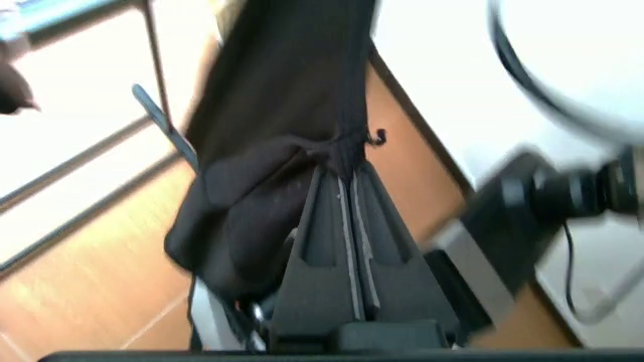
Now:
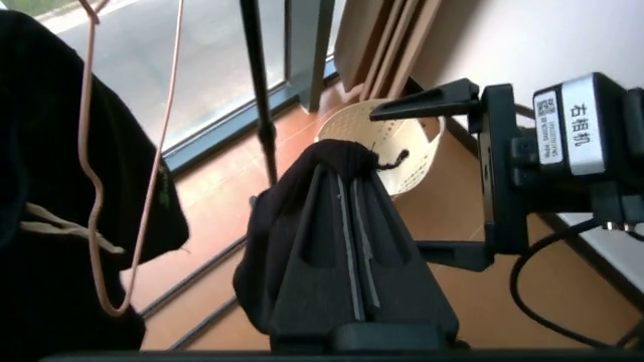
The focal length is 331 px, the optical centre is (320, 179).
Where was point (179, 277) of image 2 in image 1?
[37, 170]
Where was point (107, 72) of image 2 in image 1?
out of view
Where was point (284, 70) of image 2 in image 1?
out of view
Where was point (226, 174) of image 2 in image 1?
[97, 53]
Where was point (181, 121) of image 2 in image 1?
out of view
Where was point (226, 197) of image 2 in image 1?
[98, 81]
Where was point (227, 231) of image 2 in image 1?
[101, 121]
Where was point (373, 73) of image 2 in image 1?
out of view
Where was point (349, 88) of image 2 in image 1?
out of view
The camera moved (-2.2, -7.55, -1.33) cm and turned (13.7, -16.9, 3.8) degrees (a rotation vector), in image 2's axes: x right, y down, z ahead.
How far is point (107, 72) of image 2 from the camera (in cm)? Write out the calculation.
Same point in image 1: out of view, so can't triangulate
Depth ~ 103.5 cm
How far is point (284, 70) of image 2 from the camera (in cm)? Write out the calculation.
Same point in image 1: out of view, so can't triangulate
Depth ~ 160.4 cm
